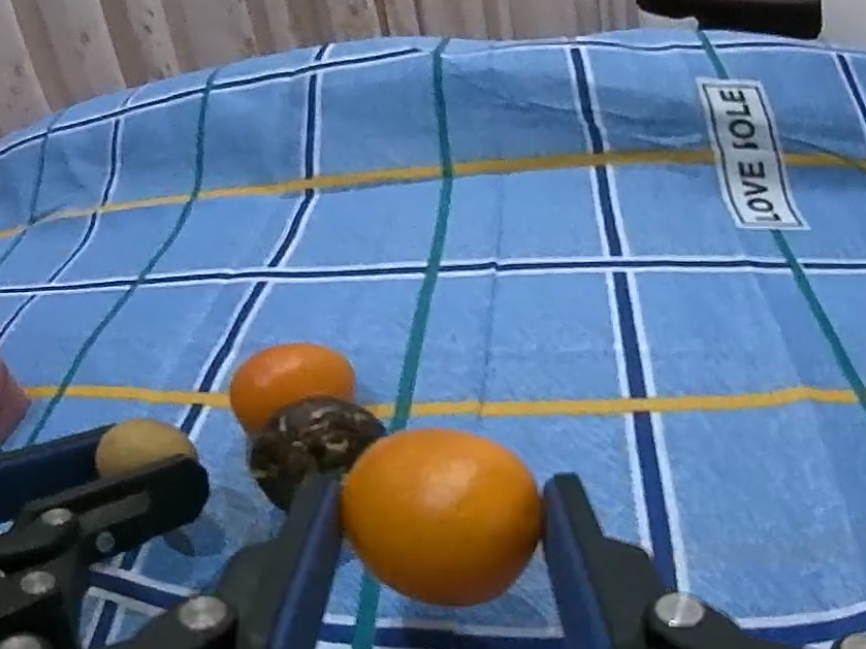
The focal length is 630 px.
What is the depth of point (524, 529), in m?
0.111
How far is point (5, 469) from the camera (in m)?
0.139
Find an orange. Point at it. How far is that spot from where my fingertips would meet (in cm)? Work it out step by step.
Where the fingertips would meet: pixel (439, 508), depth ~ 12.9 cm
Orange: pixel (440, 510), depth ~ 10.9 cm
Ahead = object depth - fingertip depth = 10.9 - 12.9 = -2.0 cm
Right of the fingertips ~ 0.0 cm
Down from the fingertips ~ -0.5 cm
Distance = sqrt(ahead**2 + right**2 + down**2) = sqrt((-2.0)**2 + 0.0**2 + (-0.5)**2) = 2.1 cm
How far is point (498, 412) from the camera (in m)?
0.198
